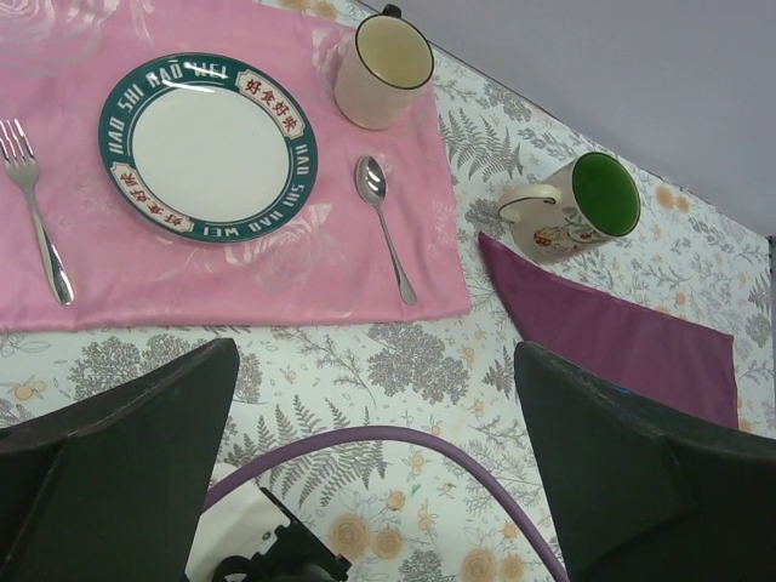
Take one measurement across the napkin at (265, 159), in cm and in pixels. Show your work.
Actual size ~ 40.6 cm
Edges: (41, 165), (444, 155)
Apparent size = sqrt((444 - 41)**2 + (165 - 155)**2) = 403 px
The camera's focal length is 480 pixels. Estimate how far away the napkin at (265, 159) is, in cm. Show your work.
Distance from the camera = focal length * actual size / apparent size = 480 * 40.6 / 403 = 48.4 cm
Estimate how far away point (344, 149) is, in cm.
52.5
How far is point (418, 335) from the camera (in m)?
0.518
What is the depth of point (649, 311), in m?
0.662
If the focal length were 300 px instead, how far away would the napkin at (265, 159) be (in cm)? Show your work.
Distance from the camera = focal length * actual size / apparent size = 300 * 40.6 / 403 = 30.2 cm
